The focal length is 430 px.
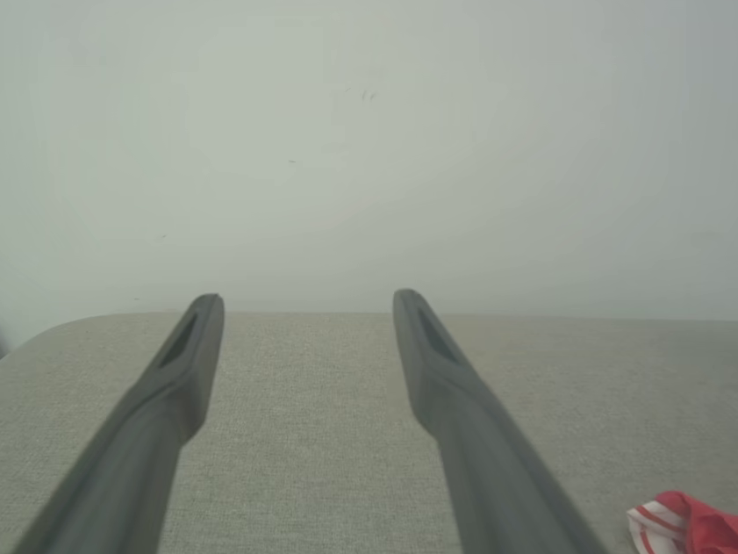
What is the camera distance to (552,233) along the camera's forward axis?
0.684 metres

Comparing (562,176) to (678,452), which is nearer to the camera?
(678,452)

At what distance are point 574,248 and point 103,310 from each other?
2.540 feet

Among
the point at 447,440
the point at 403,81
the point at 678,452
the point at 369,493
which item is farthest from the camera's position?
the point at 403,81

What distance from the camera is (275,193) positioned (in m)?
0.637

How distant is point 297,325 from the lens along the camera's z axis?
0.488m

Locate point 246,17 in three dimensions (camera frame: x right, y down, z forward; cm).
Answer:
(-16.0, -34.1, 54.8)

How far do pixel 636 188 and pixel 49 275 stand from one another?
0.933 m

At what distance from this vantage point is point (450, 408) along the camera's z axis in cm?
7.6

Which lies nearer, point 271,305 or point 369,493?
point 369,493

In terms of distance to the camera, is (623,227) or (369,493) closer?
(369,493)

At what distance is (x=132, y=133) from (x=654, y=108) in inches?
29.12

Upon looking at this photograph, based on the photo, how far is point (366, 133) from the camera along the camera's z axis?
61.2 centimetres

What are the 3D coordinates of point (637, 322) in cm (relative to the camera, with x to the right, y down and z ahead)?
(31.9, 5.4, 53.7)

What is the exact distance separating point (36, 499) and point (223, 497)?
122 millimetres

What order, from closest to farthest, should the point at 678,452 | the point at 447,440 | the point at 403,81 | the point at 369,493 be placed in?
1. the point at 447,440
2. the point at 369,493
3. the point at 678,452
4. the point at 403,81

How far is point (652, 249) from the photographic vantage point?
706 mm

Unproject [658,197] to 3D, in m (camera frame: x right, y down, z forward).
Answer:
(0.433, -0.119, 0.675)

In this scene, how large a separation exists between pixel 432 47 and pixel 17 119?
0.599m

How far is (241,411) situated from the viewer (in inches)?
13.39

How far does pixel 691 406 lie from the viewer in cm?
37.6

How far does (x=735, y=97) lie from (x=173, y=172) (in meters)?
0.809

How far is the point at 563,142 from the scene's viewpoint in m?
0.635
